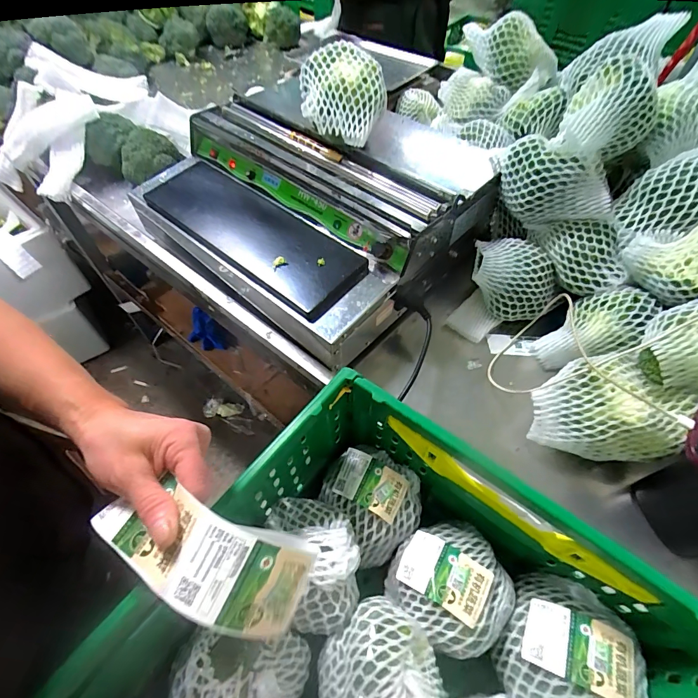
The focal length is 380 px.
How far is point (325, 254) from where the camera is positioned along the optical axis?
21.33 inches

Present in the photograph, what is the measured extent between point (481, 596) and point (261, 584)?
0.246 metres

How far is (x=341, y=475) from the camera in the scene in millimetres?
453

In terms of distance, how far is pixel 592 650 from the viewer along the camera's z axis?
341 millimetres

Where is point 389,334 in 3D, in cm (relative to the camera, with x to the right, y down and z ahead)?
(6.9, -2.5, 65.7)

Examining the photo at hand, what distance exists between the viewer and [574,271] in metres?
0.557

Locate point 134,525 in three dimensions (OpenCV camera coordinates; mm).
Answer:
(-147, 121, 261)

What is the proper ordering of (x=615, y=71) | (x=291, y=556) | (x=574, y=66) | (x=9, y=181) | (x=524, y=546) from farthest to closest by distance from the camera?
1. (x=9, y=181)
2. (x=574, y=66)
3. (x=615, y=71)
4. (x=524, y=546)
5. (x=291, y=556)

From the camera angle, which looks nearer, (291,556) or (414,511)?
(291,556)

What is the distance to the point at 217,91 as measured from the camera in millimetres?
1026

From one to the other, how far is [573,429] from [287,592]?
377 millimetres

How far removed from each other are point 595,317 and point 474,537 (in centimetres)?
35.1

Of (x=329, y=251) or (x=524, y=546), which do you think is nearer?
(x=524, y=546)

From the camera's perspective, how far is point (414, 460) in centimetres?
46.5

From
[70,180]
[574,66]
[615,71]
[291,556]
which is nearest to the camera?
[291,556]

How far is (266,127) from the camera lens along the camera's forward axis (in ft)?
2.056

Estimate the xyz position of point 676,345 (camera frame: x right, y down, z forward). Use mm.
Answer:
(373, -4, 435)

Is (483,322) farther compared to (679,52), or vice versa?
(679,52)

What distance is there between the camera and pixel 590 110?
506mm

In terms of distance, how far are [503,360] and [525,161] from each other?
293 mm

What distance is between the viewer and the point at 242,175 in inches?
24.99

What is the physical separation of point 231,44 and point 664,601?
4.865 feet

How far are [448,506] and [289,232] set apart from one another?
444 mm
